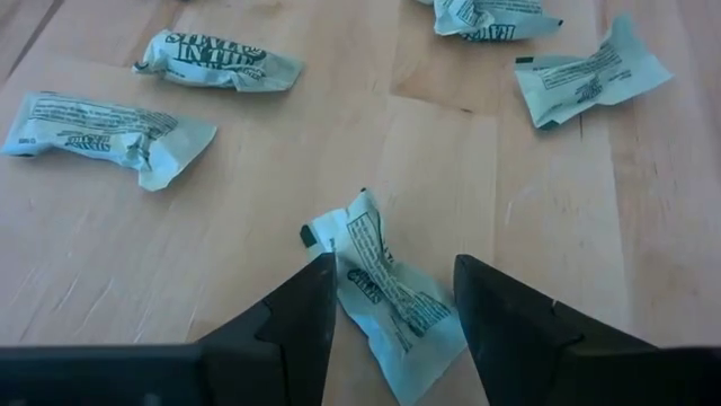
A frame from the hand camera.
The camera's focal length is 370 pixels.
Query: Identify whether the green-and-white packet at (569, 84) is left or right of the gripper in the image.
(a) left
(b) right
Result: (b)
Query: What's the distance between the gripper's fingertips and the pale green-and-white wrapper at (141, 139)?
(a) 129 mm
(b) 188 mm
(c) 88 mm
Result: (c)
Query: Report the green-and-white packet at (569, 84)'s offset above or below the gripper's aim line in the gripper frame.
(a) down: 52 mm
(b) up: 52 mm
Result: (b)
Query: Forward gap along the gripper's axis between gripper tips and the green-and-white packet at (569, 84)?
(a) 7 mm
(b) 14 mm
(c) 27 mm
(d) 52 mm
Result: (d)
